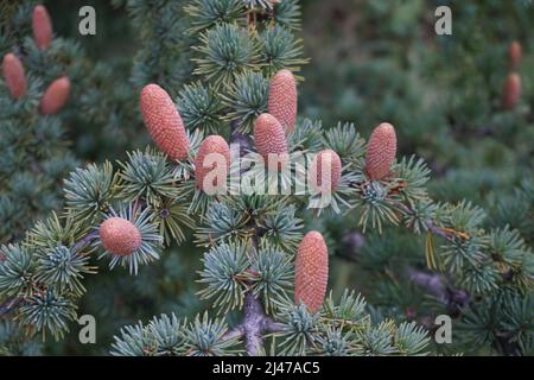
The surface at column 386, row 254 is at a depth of 92.0 cm.
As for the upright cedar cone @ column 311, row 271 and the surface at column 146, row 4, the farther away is the surface at column 146, row 4.
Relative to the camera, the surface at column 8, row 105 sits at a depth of 90.3 cm.
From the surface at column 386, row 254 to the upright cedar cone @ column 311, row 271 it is 26.6 cm.
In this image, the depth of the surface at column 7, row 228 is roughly 86.5 cm.
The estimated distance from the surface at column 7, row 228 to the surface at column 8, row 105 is 10.5 cm.
